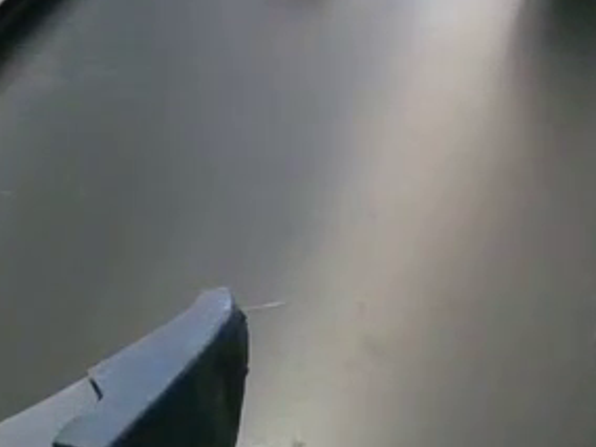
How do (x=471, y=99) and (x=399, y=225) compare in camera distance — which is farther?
(x=471, y=99)

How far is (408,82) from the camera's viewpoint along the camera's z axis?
0.38m

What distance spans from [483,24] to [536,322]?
0.657ft

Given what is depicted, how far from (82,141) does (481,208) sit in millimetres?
208

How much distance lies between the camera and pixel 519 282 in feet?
0.97

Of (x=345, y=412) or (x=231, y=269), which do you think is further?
(x=231, y=269)

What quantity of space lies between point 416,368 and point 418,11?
9.19 inches

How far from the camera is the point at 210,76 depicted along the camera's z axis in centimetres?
38.9

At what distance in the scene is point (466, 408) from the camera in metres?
0.27

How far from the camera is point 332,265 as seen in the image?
0.31m

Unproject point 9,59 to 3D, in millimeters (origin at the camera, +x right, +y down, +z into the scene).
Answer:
(-166, -95, 406)

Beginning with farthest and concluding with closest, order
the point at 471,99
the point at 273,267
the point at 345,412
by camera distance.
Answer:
the point at 471,99 → the point at 273,267 → the point at 345,412

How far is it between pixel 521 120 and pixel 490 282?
0.340 feet

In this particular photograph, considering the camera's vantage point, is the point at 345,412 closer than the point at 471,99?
Yes

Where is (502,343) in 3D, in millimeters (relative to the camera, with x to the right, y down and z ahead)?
(86, 50, 281)

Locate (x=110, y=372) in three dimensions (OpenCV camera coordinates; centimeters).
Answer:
(-2.1, 1.7, 7.8)

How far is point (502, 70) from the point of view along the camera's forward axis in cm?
37.7

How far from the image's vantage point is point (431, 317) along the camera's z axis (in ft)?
0.95

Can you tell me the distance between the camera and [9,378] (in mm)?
290

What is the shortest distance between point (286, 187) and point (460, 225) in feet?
0.28

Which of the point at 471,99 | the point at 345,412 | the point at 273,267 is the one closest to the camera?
the point at 345,412

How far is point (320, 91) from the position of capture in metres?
0.38

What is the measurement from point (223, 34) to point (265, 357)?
0.692 feet
